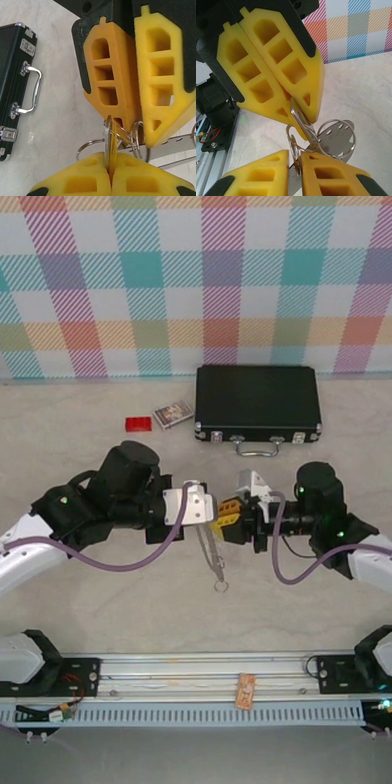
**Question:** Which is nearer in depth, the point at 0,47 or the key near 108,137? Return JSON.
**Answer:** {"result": "key near 108,137"}

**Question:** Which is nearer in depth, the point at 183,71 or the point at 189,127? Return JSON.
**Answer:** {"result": "point at 183,71"}

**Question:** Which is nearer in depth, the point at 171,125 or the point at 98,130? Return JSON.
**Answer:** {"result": "point at 171,125"}

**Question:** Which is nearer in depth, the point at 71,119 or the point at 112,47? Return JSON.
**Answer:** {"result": "point at 112,47"}

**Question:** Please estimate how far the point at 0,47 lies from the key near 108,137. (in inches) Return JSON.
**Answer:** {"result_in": 17.6}

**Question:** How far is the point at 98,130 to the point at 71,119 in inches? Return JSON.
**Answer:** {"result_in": 2.4}

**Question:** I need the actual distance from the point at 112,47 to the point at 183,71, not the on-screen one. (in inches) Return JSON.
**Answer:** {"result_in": 1.3}

